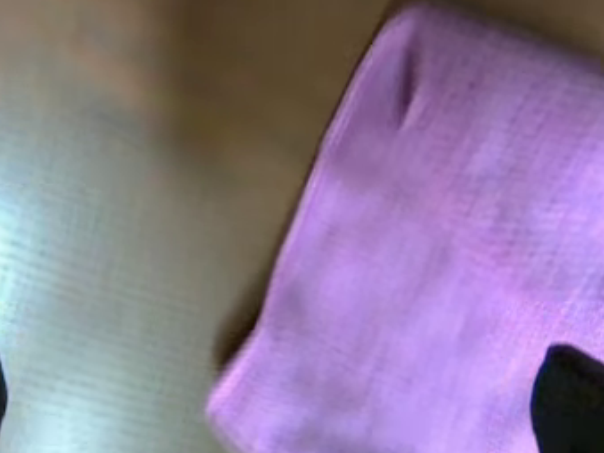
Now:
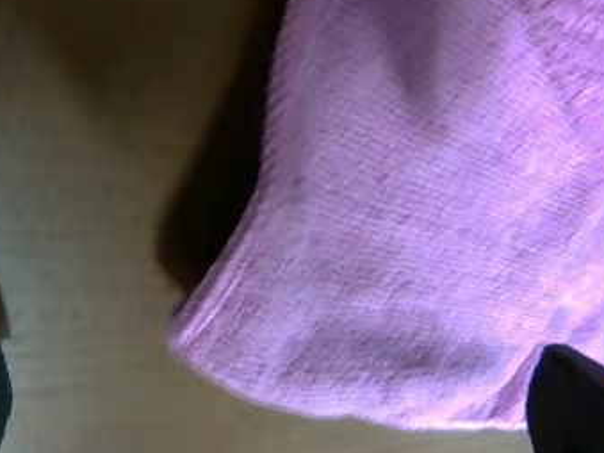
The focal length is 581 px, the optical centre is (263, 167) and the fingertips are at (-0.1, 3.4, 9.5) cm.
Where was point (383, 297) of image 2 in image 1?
[361, 420]
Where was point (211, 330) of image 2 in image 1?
[230, 401]
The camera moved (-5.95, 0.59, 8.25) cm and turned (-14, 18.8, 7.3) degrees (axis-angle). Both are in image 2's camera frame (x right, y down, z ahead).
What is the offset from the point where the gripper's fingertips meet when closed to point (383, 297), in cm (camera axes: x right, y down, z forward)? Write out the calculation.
In image 1: (361, 420)
Lens distortion: small
Without the rotation = (361, 420) rotated by (14, -18.8, -7.3) degrees = (189, 261)
Shift in x = 189 - 383 = -194 px
Pixels from centre = 189 - 263 = -74 px
Depth = (focal length * move right - pixels from centre * move ahead) / shift = (581 * (-5.95) - (-74) * 8.25) / (-194) = (-3456.95 - (-610.5)) / (-194) = -2846.45 / (-194) = 14.7 cm
Right of the camera = (x - centre x) * depth / focal length = (383 - 263) * 14.7 / 581 = 3.0 cm
Down from the camera = (y - centre y) * depth / focal length = (297 - 167) * 14.7 / 581 = 3.3 cm
Offset = (right, down, depth) - fingertips = (3.0, 3.3, 14.7) - (-0.1, 3.4, 9.5) = (3.1, -0.1, 5.2) cm
Would closing now pinch that exact spot? no
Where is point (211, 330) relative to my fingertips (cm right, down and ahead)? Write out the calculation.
In image 1: (230, 401)
Lens distortion: small
Without the rotation = (230, 401) rotated by (14, -18.8, -7.3) degrees = (59, 272)
Shift in x = 59 - 211 = -152 px
Pixels from centre = 59 - 263 = -204 px
Depth = (focal length * move right - pixels from centre * move ahead) / shift = (581 * (-5.95) - (-204) * 8.25) / (-152) = (-3456.95 - (-1683)) / (-152) = -1773.95 / (-152) = 11.7 cm
Right of the camera = (x - centre x) * depth / focal length = (211 - 263) * 11.7 / 581 = -1.0 cm
Down from the camera = (y - centre y) * depth / focal length = (330 - 167) * 11.7 / 581 = 3.3 cm
Offset = (right, down, depth) - fingertips = (-1.0, 3.3, 11.7) - (-0.1, 3.4, 9.5) = (-0.9, -0.1, 2.2) cm
Would closing now pinch that exact spot? no
